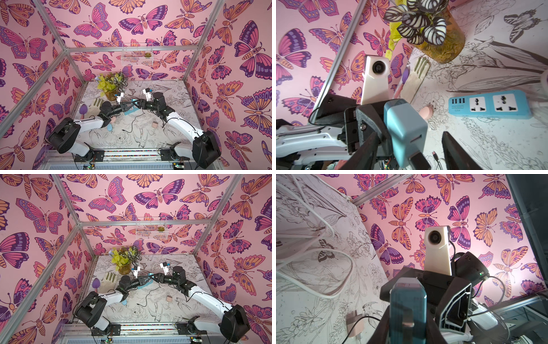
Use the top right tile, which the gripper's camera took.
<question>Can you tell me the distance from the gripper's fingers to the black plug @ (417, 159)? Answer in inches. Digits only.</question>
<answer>0.7</answer>
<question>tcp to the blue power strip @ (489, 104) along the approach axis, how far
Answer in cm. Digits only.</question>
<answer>11.3</answer>
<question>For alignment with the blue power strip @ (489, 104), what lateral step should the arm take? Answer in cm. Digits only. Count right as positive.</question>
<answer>18.0</answer>
